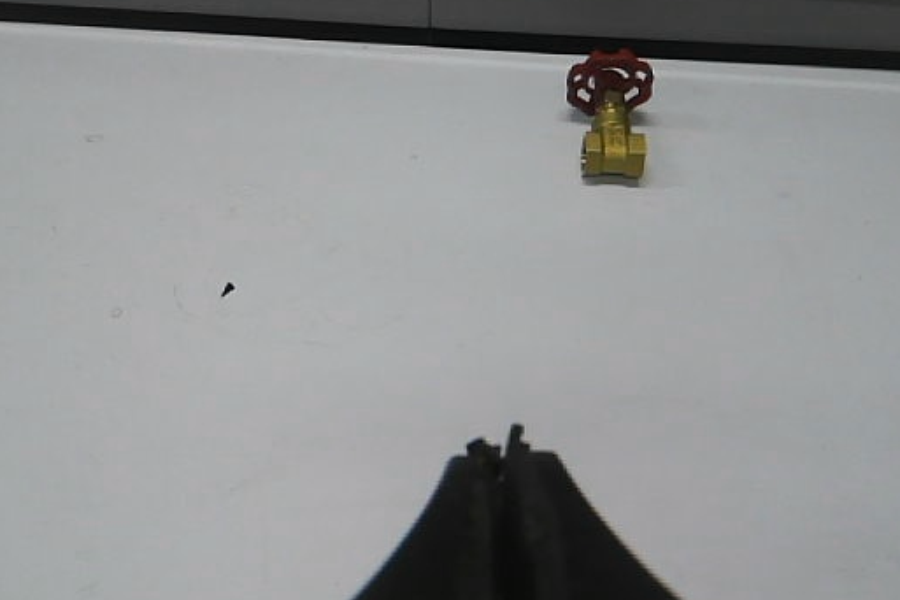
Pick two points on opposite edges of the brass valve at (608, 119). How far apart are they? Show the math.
Actual span ~ 7.1 cm
Endpoints: (606, 175), (611, 54)
Apparent span = sqrt((611 - 606)**2 + (175 - 54)**2) = 121 px
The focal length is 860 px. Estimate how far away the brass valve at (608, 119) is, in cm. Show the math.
Depth = focal length * actual span / apparent span = 860 * 7.1 / 121 = 50.5 cm
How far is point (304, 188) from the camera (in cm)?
47.6
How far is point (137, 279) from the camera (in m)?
0.423
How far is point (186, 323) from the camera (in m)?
0.407
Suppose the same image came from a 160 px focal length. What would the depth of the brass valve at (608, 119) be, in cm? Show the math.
Depth = focal length * actual span / apparent span = 160 * 7.1 / 121 = 9.4 cm
